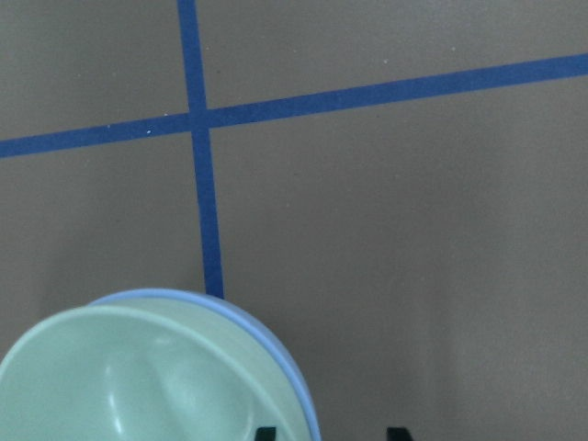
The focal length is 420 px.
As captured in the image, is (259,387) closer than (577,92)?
Yes

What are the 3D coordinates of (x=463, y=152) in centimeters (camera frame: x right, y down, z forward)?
(8.1, -3.2, 20.4)

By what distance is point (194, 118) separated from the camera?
8.84 inches

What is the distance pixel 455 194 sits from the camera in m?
0.204

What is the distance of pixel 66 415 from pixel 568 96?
10.60 inches

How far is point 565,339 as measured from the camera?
19.8 centimetres

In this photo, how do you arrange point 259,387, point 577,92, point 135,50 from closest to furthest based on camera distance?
point 259,387 < point 577,92 < point 135,50

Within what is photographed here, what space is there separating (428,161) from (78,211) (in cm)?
18.9

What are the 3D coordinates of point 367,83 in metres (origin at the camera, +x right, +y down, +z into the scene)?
(0.036, -0.067, 0.210)

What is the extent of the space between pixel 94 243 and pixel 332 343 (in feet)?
0.461

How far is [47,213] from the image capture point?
0.783 ft

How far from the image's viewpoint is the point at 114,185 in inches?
9.14

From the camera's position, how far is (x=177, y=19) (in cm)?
22.5

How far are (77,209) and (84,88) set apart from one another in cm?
6.7

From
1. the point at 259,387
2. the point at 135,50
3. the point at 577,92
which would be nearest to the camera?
the point at 259,387

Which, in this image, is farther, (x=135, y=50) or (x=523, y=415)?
(x=135, y=50)

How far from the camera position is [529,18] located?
19.8 centimetres

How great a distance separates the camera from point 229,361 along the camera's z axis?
0.170 metres

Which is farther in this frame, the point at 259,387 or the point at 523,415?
the point at 523,415

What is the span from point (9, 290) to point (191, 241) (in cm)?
11.5

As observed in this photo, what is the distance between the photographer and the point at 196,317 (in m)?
0.184

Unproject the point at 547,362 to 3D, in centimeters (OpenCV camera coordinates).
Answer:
(11.9, 6.8, 19.9)

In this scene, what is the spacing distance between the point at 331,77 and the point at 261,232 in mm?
86
